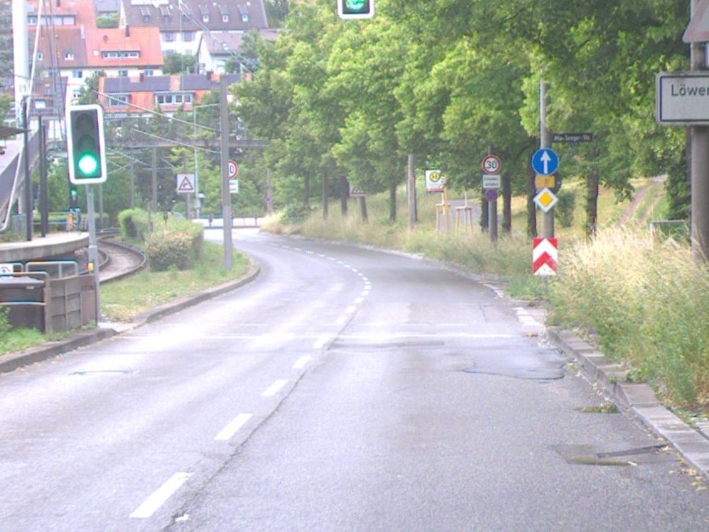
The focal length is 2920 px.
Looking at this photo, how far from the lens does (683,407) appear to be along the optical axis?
80.4 ft

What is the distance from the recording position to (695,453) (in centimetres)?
2050

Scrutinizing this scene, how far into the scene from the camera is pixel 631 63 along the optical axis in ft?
121

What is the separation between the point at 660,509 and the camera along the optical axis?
54.5 feet

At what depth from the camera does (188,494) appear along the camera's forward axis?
17.4 m

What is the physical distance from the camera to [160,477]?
1864 centimetres

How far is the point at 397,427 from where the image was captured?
2332cm

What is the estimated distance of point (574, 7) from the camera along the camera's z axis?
36081 millimetres

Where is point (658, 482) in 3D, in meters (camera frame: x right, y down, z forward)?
(1.91, 1.35, 18.30)

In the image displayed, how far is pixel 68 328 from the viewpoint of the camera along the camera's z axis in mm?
40070
